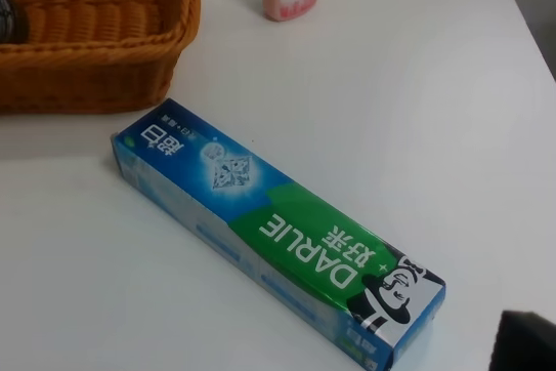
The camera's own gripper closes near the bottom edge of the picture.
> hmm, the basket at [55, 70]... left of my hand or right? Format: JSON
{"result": "left"}
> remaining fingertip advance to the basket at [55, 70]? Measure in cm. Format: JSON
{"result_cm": 35}
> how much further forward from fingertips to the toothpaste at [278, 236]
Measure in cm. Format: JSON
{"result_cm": 25}
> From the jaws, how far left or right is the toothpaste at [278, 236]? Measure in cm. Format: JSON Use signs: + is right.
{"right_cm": 3}
